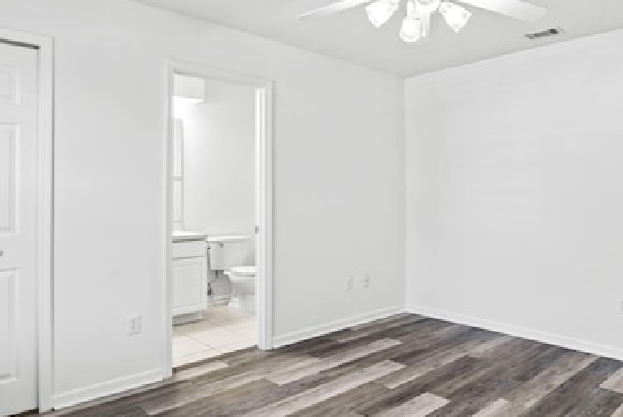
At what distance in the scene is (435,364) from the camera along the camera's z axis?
354cm

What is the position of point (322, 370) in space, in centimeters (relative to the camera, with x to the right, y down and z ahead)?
(10, 114, 350)

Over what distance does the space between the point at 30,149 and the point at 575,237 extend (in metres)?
3.82

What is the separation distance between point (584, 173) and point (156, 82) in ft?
10.6

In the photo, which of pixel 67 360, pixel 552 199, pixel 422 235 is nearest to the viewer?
pixel 67 360

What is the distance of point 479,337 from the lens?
411 cm

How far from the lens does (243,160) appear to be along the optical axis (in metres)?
5.87

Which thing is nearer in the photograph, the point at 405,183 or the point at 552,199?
the point at 552,199

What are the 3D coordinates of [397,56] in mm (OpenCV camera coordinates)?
(784, -1363, 4283)

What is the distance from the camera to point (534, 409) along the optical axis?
8.97 feet

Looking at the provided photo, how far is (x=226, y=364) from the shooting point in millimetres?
3729

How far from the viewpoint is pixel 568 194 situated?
12.3ft

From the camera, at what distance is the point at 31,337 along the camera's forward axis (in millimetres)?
3018

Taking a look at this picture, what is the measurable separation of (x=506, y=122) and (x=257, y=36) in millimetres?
2257

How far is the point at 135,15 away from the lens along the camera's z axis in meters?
3.29

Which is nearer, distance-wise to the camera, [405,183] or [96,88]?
[96,88]

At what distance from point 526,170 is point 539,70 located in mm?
845

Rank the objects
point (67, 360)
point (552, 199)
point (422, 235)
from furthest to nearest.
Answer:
1. point (422, 235)
2. point (552, 199)
3. point (67, 360)

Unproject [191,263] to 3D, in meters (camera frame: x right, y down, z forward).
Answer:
(-1.13, 0.52, 4.91)

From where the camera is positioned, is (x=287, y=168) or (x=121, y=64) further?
(x=287, y=168)

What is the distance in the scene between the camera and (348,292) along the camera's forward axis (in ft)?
15.0

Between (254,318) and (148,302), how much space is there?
1.82 meters

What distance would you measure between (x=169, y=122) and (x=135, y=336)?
1.42m
